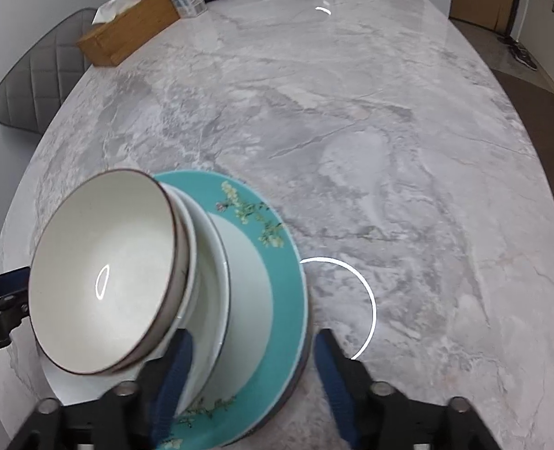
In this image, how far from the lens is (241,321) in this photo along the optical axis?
0.17m

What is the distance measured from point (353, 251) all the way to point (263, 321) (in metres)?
0.09

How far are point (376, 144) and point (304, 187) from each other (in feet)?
0.28

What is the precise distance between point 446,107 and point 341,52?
154 millimetres

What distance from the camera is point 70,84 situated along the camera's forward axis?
0.64 m

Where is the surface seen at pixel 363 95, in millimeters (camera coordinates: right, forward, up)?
(96, 278, 145)

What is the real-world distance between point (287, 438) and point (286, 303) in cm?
10.1

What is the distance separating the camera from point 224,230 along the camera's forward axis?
19.5cm

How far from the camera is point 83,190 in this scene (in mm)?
140

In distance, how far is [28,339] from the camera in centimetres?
21.6

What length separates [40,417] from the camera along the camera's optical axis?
4.4cm

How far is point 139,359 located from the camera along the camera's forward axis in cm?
10.7

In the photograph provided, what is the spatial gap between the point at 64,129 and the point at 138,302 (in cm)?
45.9

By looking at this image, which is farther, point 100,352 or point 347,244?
point 347,244

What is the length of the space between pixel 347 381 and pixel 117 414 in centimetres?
6.8

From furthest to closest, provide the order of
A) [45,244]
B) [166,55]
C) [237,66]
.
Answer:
[166,55], [237,66], [45,244]

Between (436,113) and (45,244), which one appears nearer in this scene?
(45,244)

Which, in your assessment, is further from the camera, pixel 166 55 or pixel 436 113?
pixel 166 55

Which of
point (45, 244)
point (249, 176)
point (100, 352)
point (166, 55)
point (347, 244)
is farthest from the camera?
point (166, 55)

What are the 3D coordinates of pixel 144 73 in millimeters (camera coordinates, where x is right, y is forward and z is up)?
(-213, 388, 265)

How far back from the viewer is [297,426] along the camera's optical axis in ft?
0.52

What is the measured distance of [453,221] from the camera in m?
0.20

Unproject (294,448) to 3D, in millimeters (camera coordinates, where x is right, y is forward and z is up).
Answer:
(16, 150, -153)
